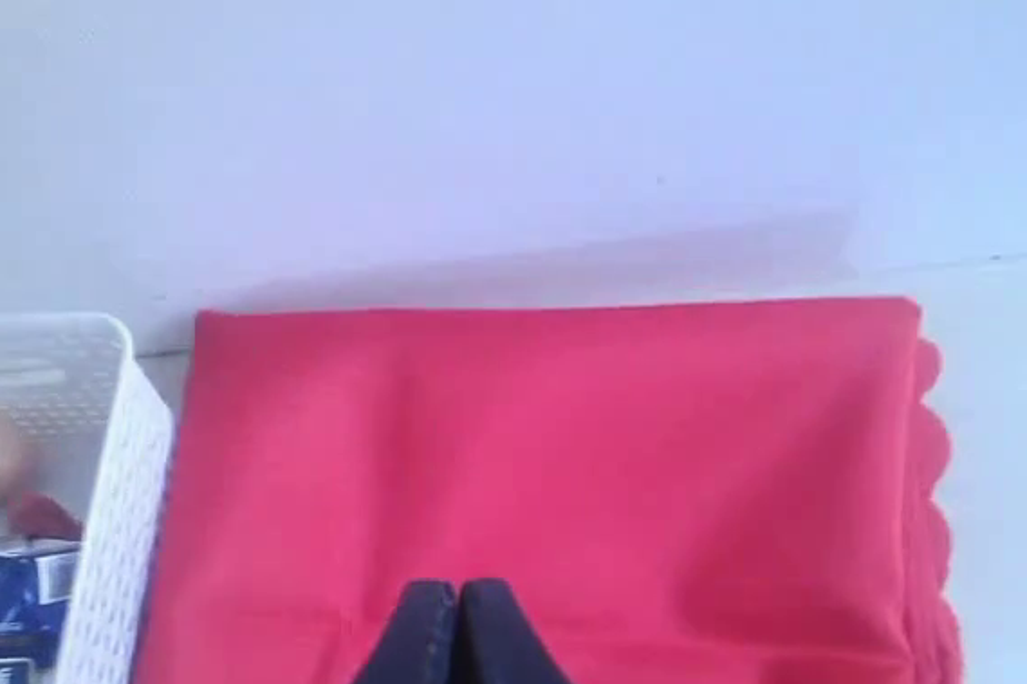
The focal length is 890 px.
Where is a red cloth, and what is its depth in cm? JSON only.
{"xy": [600, 453], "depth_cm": 32.4}
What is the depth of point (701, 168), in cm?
30.7
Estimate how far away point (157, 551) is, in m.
0.332
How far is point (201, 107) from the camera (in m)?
0.268
